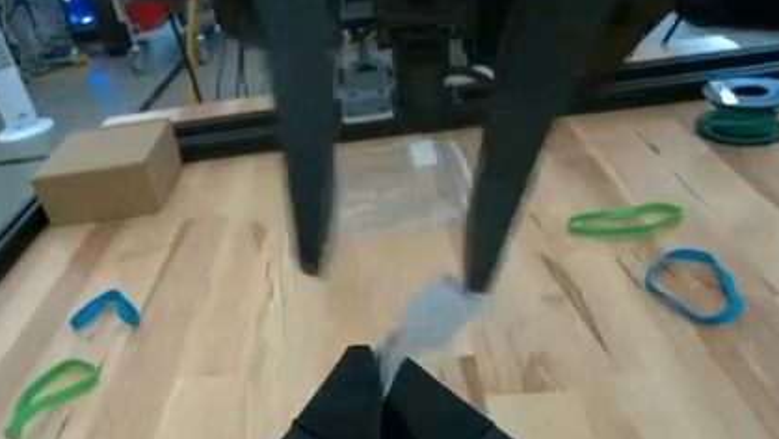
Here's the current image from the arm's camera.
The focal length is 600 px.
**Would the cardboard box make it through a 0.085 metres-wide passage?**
no

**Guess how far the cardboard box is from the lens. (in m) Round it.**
0.53 metres

